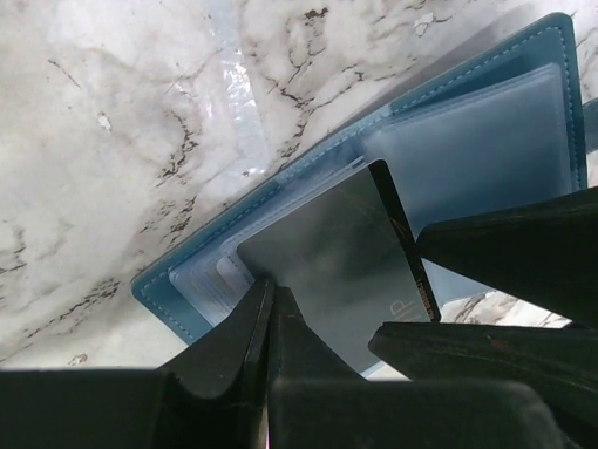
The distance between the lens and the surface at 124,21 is 0.108 m.
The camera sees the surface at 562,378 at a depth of 0.103 m.
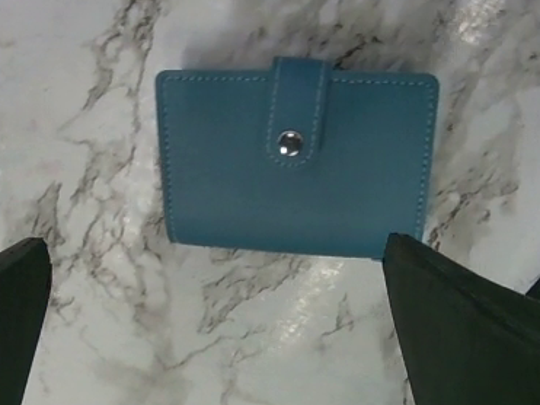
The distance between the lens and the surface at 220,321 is 0.280 m.
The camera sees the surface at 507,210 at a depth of 0.242 m.
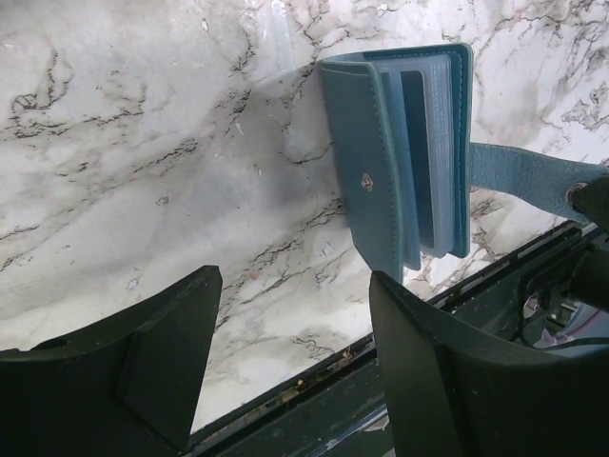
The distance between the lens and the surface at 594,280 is 0.392 m.
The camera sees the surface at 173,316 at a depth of 0.099 m.
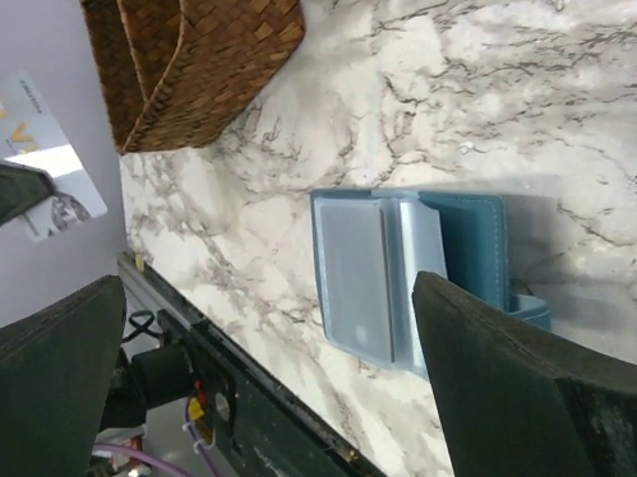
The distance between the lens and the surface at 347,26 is 0.279 m.
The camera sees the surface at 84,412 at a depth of 0.114 m.
